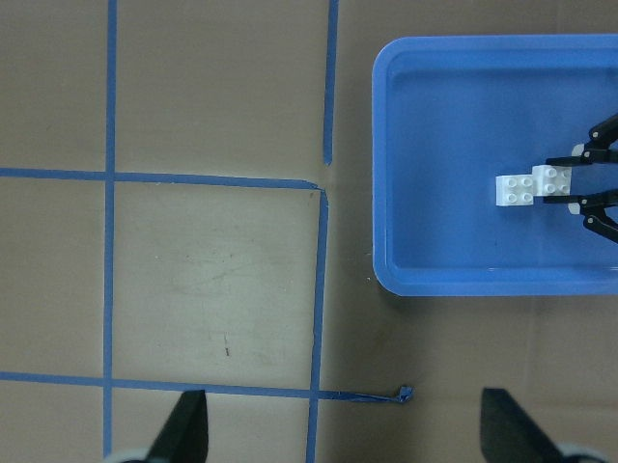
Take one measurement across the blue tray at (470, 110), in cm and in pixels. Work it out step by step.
True size ≈ 26.2 cm
Edge pixels: (495, 37), (495, 294)
Size in pixels = 294 − 37 = 257 px
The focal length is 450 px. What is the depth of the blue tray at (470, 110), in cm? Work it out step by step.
Depth = focal length × true size ÷ size in pixels = 450 × 26.2 ÷ 257 = 45.9 cm
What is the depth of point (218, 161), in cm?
49.7
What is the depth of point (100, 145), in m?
0.499
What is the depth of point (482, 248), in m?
0.495
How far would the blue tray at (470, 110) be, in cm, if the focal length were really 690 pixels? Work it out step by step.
Depth = focal length × true size ÷ size in pixels = 690 × 26.2 ÷ 257 = 70.3 cm
